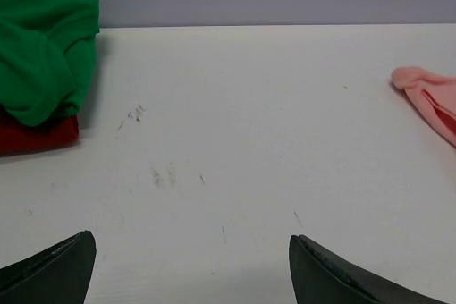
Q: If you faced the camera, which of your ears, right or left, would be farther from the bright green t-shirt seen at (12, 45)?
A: Left
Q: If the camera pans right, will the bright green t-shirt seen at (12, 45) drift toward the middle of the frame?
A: No
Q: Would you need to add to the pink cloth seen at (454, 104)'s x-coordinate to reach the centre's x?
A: No
